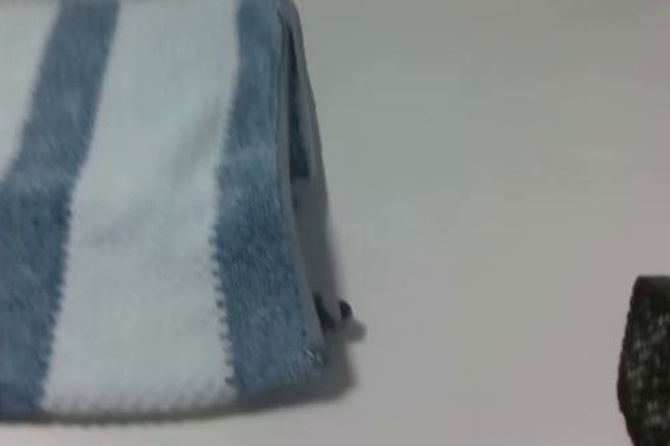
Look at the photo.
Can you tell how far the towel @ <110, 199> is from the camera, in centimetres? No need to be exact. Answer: About 47 cm
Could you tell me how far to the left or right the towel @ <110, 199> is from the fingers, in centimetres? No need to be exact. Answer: 9 cm left
